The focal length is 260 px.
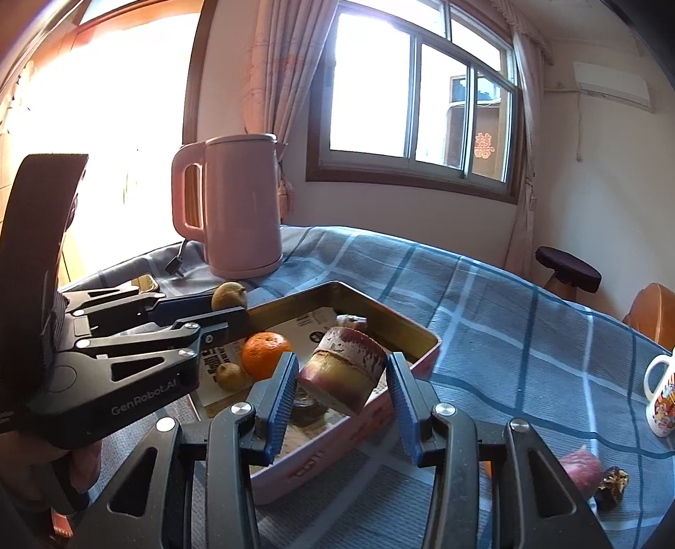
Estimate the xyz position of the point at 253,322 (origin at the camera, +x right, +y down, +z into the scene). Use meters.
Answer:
(-0.085, 0.047, 0.249)

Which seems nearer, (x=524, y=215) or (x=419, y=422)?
(x=419, y=422)

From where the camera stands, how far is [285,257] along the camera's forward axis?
481 mm

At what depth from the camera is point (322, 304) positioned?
0.31 m

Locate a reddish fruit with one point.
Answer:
[580, 467]

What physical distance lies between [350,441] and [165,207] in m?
1.32

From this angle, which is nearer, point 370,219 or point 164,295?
point 164,295

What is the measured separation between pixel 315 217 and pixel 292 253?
77.0 centimetres

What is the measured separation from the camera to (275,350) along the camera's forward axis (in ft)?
0.68

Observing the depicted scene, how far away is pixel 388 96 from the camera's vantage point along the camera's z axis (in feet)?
3.88

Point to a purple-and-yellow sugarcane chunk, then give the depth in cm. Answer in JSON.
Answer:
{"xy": [344, 370], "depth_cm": 10.0}

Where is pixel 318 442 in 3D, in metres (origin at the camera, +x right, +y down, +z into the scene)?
(-0.011, 0.093, 0.123)

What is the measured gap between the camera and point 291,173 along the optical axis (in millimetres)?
1061

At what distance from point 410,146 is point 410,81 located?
42.2 cm

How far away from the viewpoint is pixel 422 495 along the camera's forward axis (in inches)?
4.72

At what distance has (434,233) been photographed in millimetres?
1563

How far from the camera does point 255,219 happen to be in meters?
0.39

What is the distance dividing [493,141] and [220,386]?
2.31 m

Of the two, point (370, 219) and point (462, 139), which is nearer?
point (370, 219)
